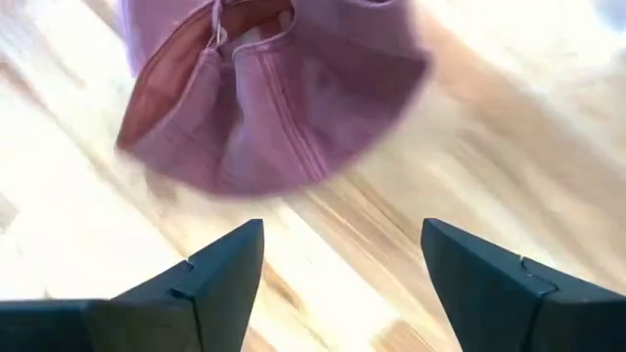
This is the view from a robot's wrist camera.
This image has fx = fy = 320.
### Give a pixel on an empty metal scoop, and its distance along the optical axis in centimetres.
I can't tell, because I don't see any empty metal scoop.

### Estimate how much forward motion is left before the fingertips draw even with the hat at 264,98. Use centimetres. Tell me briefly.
13.1 cm along the approach axis.

